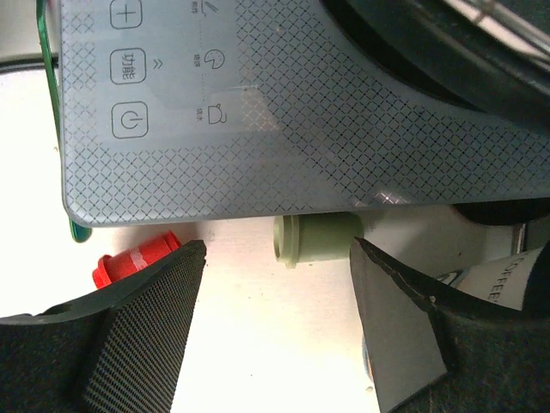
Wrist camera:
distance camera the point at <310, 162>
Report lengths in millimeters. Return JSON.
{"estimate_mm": 149}
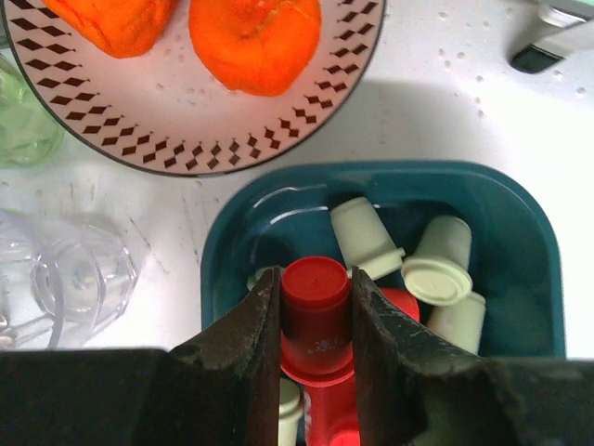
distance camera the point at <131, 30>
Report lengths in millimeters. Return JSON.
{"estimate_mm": 185}
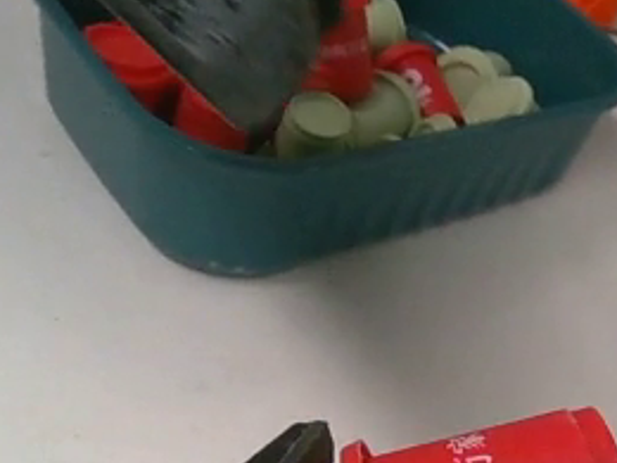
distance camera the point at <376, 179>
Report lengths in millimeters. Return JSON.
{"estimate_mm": 340}
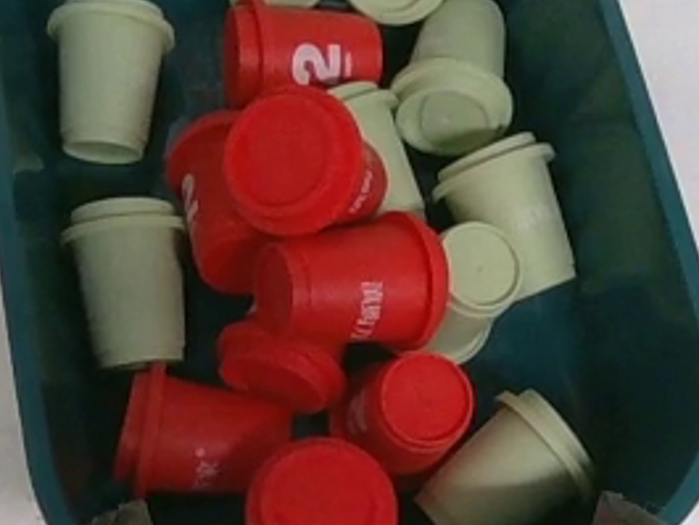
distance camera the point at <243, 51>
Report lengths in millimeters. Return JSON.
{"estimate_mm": 298}
